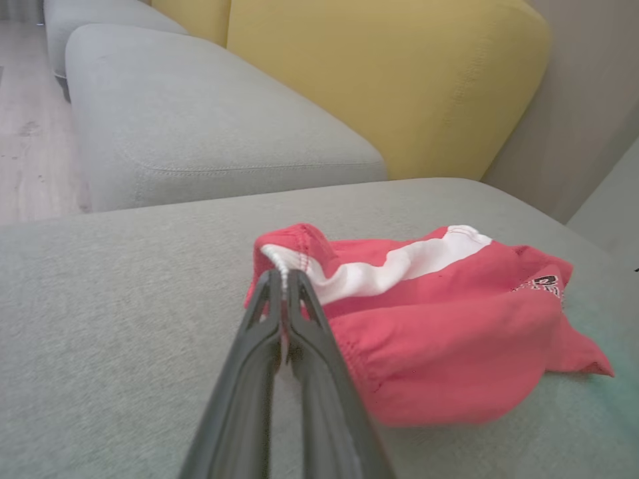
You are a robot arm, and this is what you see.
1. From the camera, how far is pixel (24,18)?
~221.9 cm.
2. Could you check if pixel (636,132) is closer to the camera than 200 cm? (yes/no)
Yes.
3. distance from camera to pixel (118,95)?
~58.9 cm.
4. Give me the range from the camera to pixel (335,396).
~6.3 cm.
